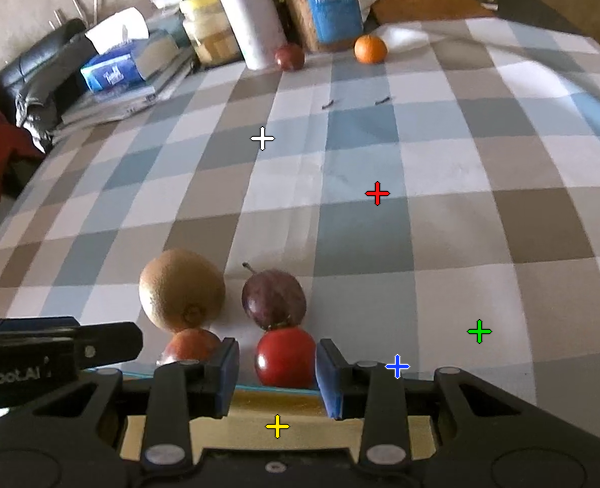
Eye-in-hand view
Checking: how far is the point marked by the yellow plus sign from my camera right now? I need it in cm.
18.2cm
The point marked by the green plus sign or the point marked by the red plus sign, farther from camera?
The point marked by the red plus sign
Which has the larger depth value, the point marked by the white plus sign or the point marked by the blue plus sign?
The point marked by the white plus sign
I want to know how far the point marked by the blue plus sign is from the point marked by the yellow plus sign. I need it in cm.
7.2cm
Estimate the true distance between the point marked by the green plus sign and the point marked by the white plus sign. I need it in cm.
26.7cm
